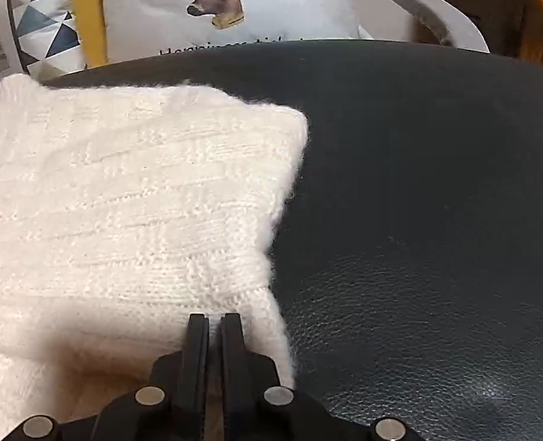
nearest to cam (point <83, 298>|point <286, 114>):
point <83, 298>
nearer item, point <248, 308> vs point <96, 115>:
point <248, 308>
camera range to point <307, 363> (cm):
11.9
